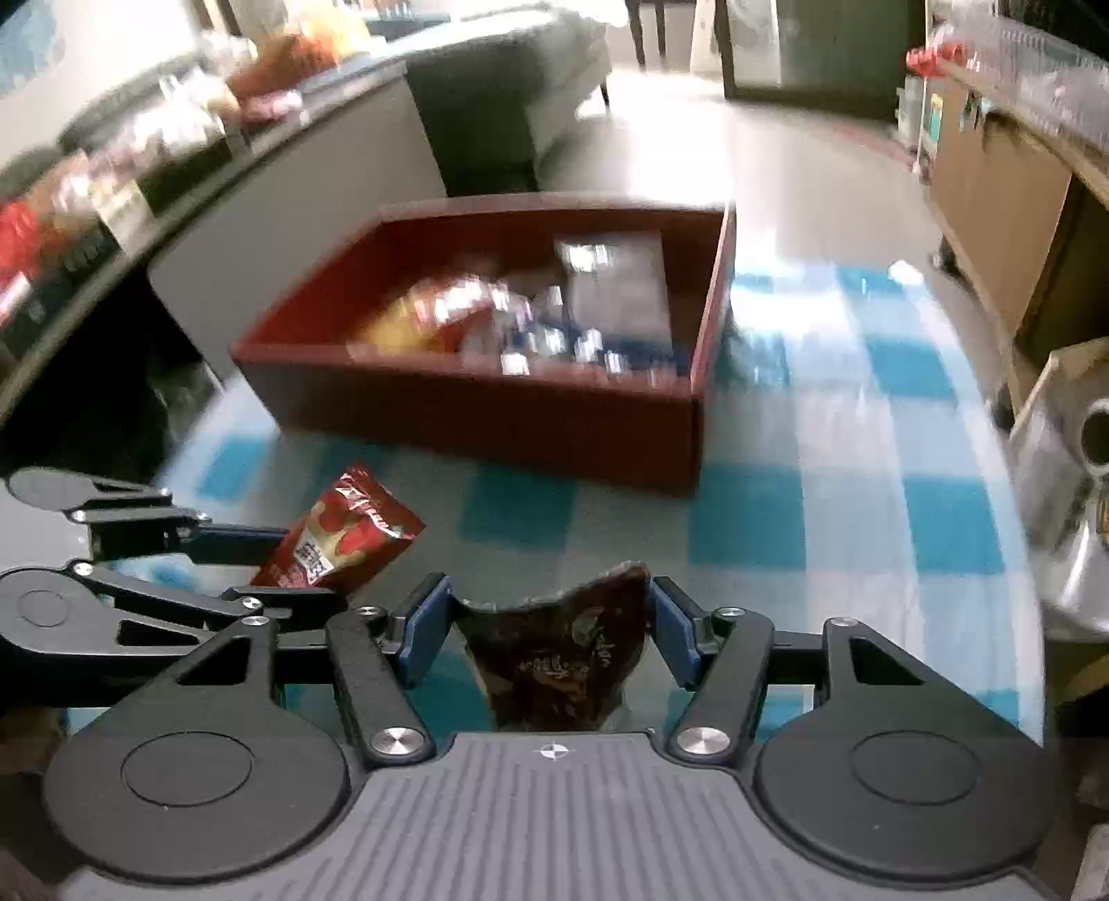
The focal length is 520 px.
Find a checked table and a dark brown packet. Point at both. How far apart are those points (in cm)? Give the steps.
Checked table: pixel (867, 486), depth ≈ 22.0 cm
Dark brown packet: pixel (562, 659), depth ≈ 12.4 cm
Gap across the image ≈ 15.7 cm
Depth gap = 22.0 - 12.4 = 9.6 cm
Distance = sqrt(gap across the image^2 + depth gap^2) = sqrt(15.7^2 + 9.6^2) = 18.4 cm
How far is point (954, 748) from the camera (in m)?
0.044
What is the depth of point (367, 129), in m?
0.627
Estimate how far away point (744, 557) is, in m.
0.215
